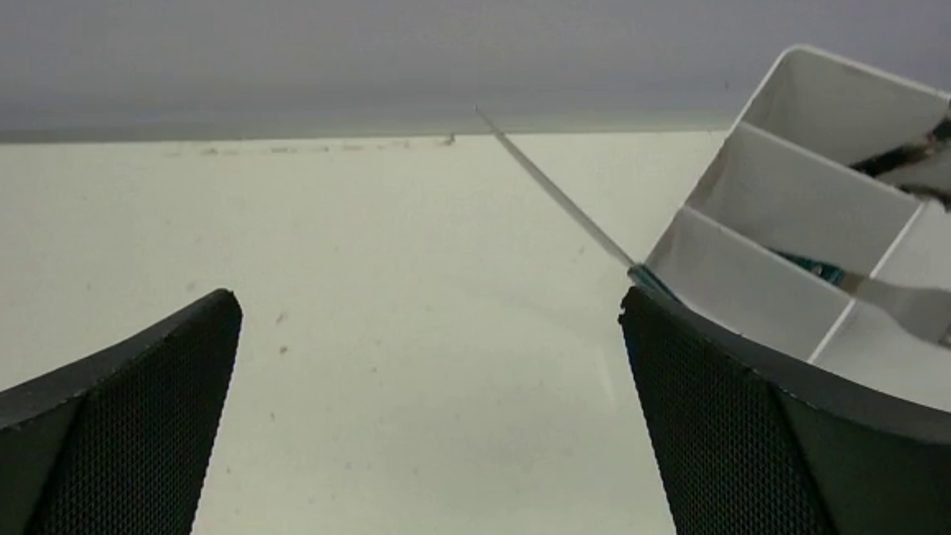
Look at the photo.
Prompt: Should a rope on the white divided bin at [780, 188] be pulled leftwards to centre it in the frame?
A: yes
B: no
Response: A

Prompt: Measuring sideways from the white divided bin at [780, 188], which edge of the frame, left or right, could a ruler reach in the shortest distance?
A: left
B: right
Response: B

